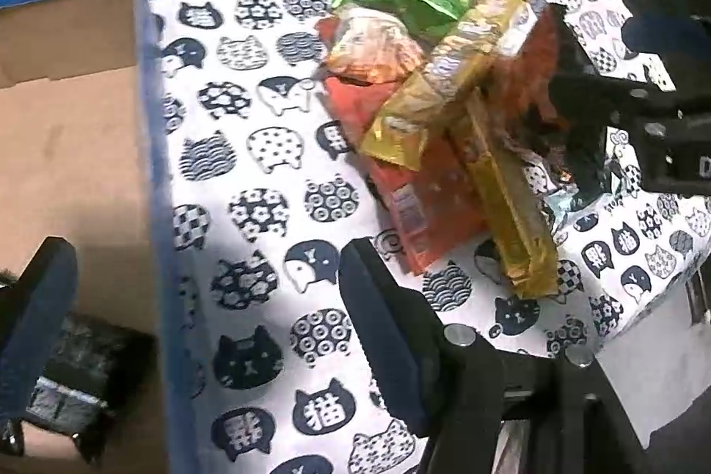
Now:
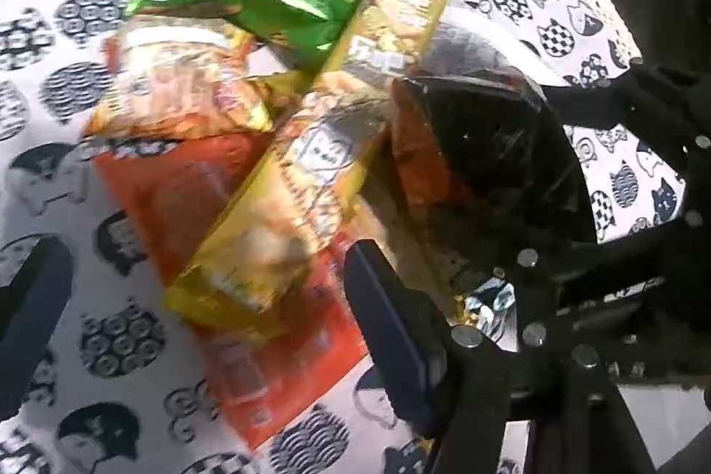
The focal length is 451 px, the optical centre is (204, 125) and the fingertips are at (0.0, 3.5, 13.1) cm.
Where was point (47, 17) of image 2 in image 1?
[277, 1]
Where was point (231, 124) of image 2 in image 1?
[404, 71]
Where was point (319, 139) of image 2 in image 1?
[443, 62]
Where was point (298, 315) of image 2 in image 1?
[442, 182]
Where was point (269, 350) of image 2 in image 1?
[427, 200]
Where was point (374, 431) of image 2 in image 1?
[488, 285]
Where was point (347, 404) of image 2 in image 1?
[470, 264]
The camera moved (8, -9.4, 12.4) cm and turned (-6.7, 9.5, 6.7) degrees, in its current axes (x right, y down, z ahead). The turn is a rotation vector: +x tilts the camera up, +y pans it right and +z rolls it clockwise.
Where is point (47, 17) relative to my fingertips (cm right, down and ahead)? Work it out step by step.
Same point in image 1: (277, 1)
Lens distortion: too large to triangulate
Estimated depth ~ 25.1 cm
Right of the camera ~ -9.3 cm
Down from the camera ~ -6.4 cm
From the fingertips = (right, down, depth) - fingertips = (-9.3, -6.4, 25.1) - (0.0, 3.5, 13.1) = (-9.3, -9.9, 12.0) cm
Between the fingers? no
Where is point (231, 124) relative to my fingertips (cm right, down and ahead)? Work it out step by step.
Same point in image 1: (404, 71)
Lens distortion: too large to triangulate
Estimated depth ~ 20.8 cm
Right of the camera = (x - centre x) * depth / focal length = (231 - 204) * 20.8 / 451 = 1.2 cm
Down from the camera = (y - centre y) * depth / focal length = (124 - 125) * 20.8 / 451 = 0.0 cm
From the fingertips = (right, down, depth) - fingertips = (1.2, 0.0, 20.8) - (0.0, 3.5, 13.1) = (1.2, -3.5, 7.7) cm
Between the fingers? no
